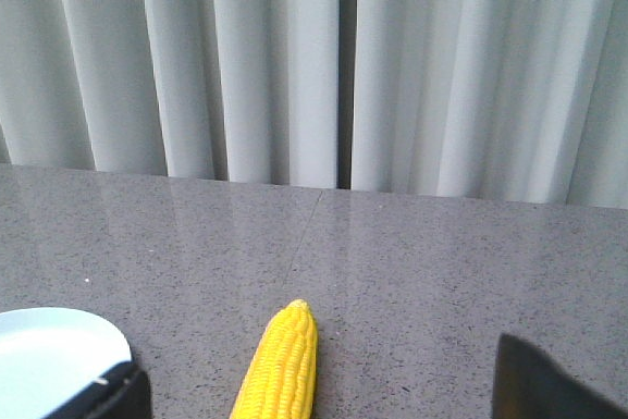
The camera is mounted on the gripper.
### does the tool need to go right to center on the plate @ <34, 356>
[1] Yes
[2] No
[2] No

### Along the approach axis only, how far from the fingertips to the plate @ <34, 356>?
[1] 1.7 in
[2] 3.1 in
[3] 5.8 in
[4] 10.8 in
[4] 10.8 in

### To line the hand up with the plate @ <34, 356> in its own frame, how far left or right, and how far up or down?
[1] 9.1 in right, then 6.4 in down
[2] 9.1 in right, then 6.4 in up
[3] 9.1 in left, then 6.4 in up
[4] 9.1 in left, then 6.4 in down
[4] 9.1 in left, then 6.4 in down

